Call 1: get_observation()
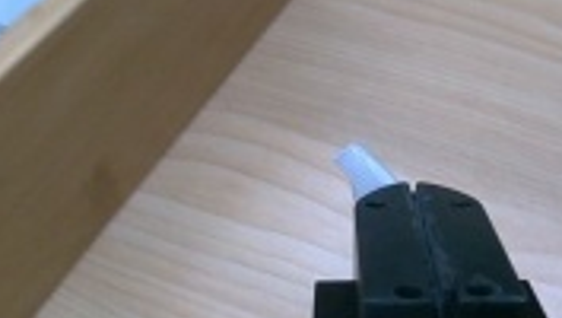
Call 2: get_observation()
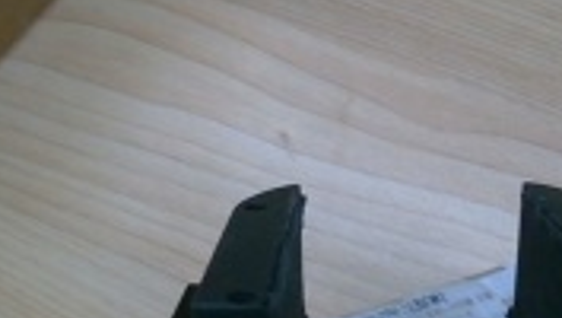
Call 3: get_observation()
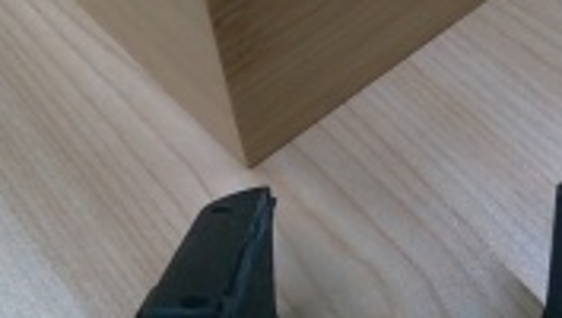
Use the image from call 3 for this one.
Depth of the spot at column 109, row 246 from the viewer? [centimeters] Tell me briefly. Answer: Close to 11.9 cm.
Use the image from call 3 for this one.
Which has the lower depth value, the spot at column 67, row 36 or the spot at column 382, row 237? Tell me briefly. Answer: Closer: the spot at column 382, row 237
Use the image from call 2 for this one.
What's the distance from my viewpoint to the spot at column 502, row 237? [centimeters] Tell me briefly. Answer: Approximately 16.9 cm.
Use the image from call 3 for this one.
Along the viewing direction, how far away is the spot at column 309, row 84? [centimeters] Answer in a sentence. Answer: The camera is 12.0 cm from the spot at column 309, row 84.
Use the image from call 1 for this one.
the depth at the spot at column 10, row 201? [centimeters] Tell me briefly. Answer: 20.5 cm from the camera.
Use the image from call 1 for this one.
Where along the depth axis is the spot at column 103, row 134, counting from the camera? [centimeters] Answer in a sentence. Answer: I'd say 23.0 cm.
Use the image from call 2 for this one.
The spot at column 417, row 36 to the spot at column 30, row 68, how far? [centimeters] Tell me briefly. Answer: approx 11.4 cm
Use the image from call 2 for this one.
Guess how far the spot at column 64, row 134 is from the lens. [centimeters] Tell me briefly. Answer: Estimated at 19.7 cm.
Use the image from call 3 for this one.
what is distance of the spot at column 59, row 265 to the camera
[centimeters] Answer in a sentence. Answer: That's 11.8 cm.
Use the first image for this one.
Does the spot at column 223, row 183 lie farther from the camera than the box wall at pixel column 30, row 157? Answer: Yep.
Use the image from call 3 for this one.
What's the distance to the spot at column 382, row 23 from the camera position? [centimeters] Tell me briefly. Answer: Approximately 12.3 cm.
